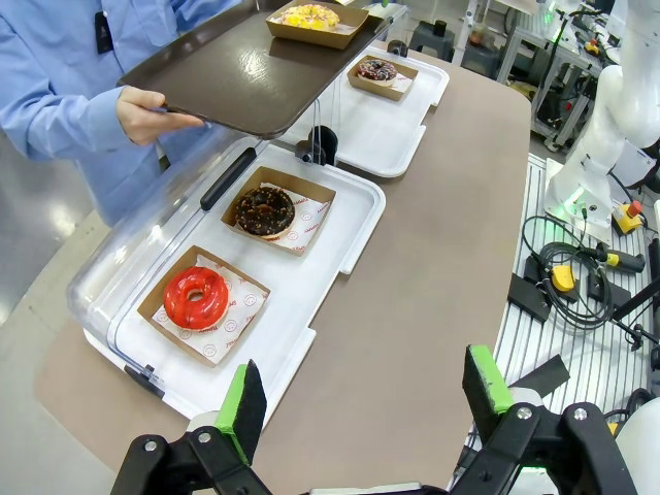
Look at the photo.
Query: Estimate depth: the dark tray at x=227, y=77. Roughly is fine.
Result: I'd say 478 mm.
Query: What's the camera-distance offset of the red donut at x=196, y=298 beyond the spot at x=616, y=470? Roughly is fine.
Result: Roughly 431 mm.
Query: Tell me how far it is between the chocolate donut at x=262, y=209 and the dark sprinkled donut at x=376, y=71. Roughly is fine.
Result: It comes to 477 mm.
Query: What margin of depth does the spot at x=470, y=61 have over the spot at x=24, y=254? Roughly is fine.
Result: 659 mm, approximately.
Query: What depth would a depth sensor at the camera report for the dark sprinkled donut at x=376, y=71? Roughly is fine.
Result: Roughly 803 mm.
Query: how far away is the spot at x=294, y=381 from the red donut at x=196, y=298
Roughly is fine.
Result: ~174 mm
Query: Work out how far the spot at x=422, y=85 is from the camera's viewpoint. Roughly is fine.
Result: Roughly 843 mm.
